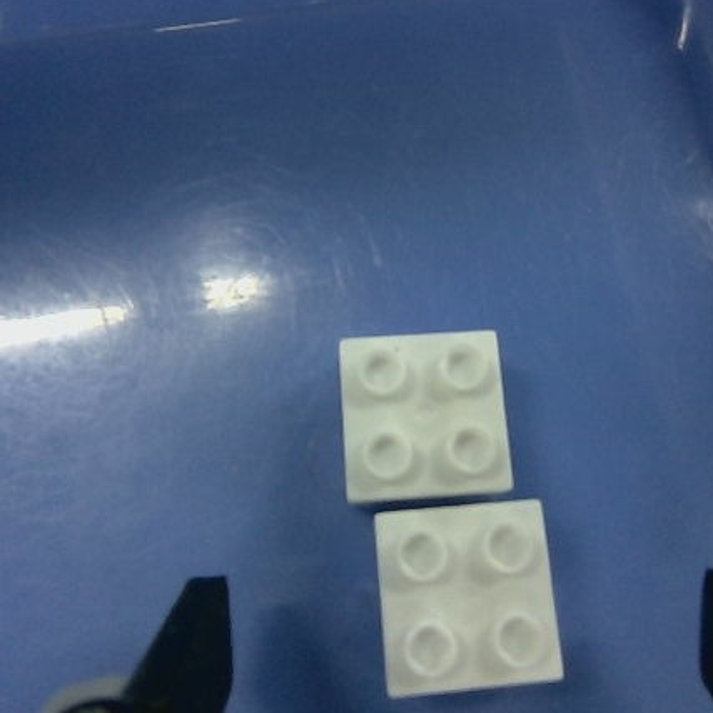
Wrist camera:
Prompt: Using the camera on the wrist, should the hand be nudged up or down to point right at the block near (465,583)?
(A) up (B) down
Response: (A) up

